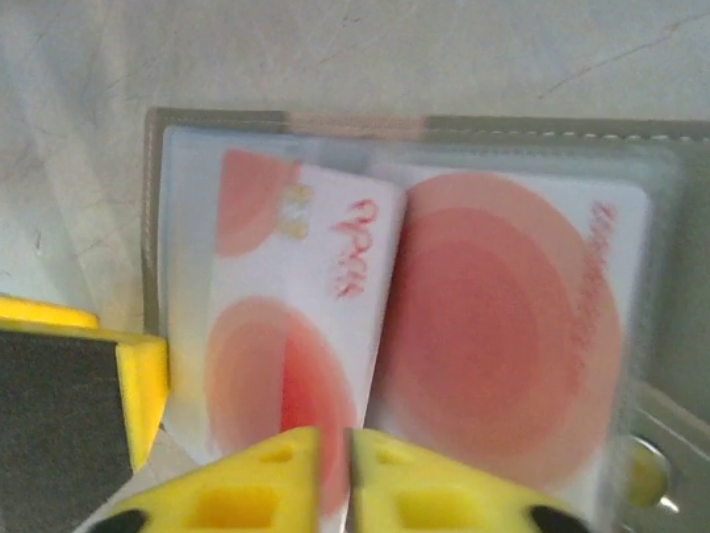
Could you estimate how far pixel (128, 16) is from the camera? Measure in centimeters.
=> 17.5 cm
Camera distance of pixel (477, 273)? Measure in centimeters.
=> 10.3 cm
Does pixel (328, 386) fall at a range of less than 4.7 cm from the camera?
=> no
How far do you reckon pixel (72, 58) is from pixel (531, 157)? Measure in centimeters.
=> 18.9 cm
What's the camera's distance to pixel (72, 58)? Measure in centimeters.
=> 19.9 cm
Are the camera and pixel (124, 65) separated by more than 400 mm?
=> no
